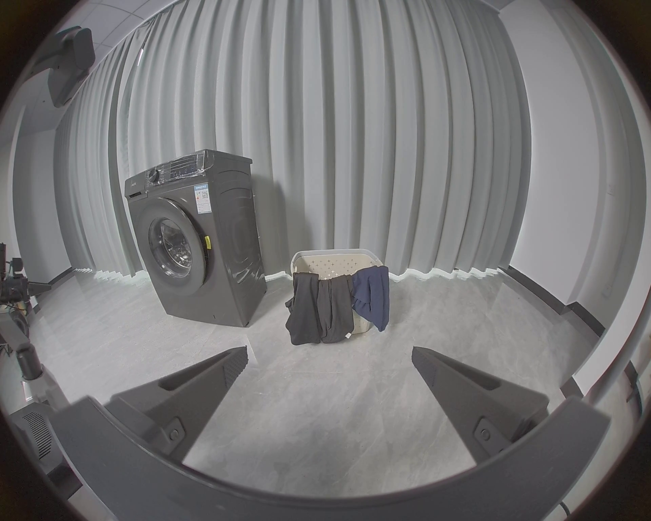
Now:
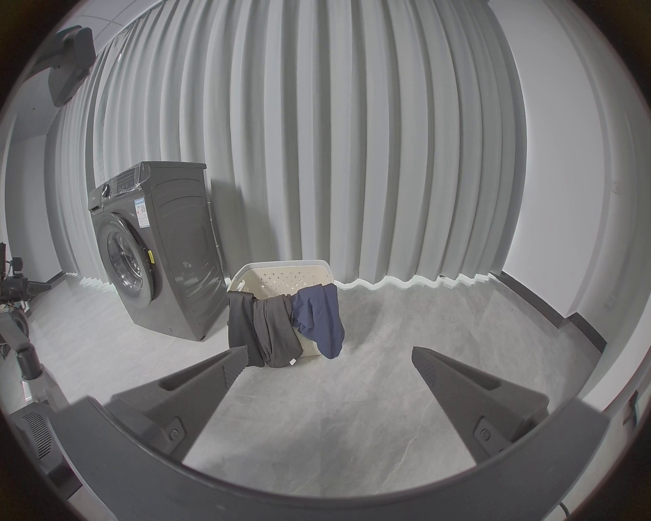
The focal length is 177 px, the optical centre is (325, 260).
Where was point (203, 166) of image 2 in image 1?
[250, 161]
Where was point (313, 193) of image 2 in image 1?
[350, 191]
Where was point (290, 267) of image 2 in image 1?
[336, 255]
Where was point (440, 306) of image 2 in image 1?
[457, 293]
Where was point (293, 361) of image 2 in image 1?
[348, 335]
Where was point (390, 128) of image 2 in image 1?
[416, 136]
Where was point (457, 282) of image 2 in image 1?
[470, 275]
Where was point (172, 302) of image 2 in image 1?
[223, 287]
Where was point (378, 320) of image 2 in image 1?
[407, 304]
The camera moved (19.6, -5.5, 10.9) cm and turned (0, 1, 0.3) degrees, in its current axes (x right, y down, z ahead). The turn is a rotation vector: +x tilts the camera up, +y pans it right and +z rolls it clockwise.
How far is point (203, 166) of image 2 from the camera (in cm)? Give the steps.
Match in image 1: (250, 161)
Lens distortion: too large to triangulate
Estimated depth ~ 73.1 cm
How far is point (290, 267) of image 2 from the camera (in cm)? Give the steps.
Match in image 1: (336, 255)
Lens distortion: small
Corrected for the turn = (336, 255) rotated by (0, -1, -0.3) degrees = (333, 255)
Shift in x = 333 - 290 = 43 px
Pixels from centre = 333 - 325 = 8 px
Depth = (focal length * move right - pixels from centre * move ahead) / shift = (177 * 19.6 - 8 * 10.9) / 43 = (3469.2 - 87.2) / 43 = 3382 / 43 = 78.7 cm
